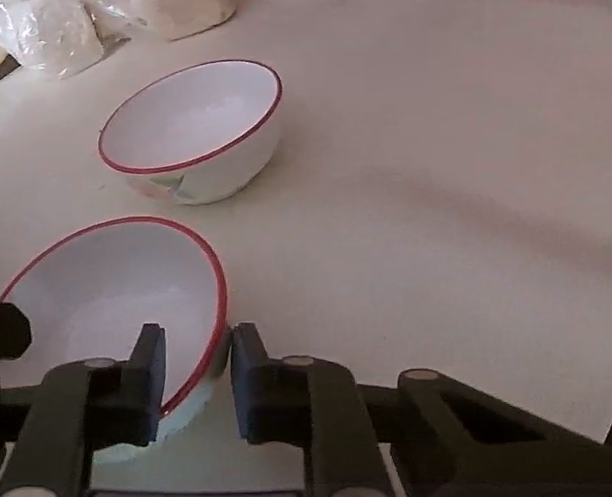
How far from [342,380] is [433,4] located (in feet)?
1.02

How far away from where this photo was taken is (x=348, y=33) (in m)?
0.34

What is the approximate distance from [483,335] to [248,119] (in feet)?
0.48

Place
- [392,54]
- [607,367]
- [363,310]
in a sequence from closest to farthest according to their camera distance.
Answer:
[607,367]
[363,310]
[392,54]

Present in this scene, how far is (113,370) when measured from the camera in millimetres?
96

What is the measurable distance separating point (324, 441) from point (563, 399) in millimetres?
106

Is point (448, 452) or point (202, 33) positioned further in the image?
point (202, 33)

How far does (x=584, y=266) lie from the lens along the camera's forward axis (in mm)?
175

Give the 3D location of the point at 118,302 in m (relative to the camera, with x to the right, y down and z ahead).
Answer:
(-0.062, 0.019, 0.180)

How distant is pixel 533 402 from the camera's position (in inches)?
5.97

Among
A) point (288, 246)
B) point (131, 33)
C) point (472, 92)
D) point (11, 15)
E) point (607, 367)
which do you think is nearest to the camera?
point (607, 367)

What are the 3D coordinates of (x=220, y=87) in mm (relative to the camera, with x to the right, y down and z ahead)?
(-41, -79, 268)

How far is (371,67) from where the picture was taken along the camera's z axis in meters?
0.30

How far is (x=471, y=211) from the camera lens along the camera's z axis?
21.0cm

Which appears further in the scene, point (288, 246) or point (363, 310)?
point (288, 246)

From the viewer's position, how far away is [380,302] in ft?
0.63

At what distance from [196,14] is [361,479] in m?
0.38

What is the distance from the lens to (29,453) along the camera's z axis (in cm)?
6.2

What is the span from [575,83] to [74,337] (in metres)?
0.25

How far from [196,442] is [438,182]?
137 mm

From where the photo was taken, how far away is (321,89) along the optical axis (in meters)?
0.30

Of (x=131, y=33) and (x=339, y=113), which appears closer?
(x=339, y=113)

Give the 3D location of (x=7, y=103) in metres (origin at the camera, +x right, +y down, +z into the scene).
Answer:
(-0.235, -0.115, 0.394)
